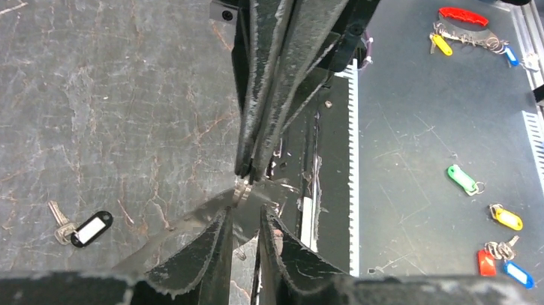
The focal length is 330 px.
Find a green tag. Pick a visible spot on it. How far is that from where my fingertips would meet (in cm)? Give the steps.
Where the fingertips would meet: pixel (244, 211), depth ≈ 14.9 cm
Green tag: pixel (457, 174), depth ≈ 49.7 cm
Ahead = object depth - fingertip depth = 49.7 - 14.9 = 34.8 cm
Right of the fingertips ≈ 32.3 cm
Down from the fingertips ≈ -1.4 cm
Straight-line distance = √(ahead² + right² + down²) = √(34.8² + 32.3² + (-1.4)²) = 47.5 cm
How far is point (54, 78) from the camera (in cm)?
41.1
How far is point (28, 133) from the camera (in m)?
0.378
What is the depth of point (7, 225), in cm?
33.7
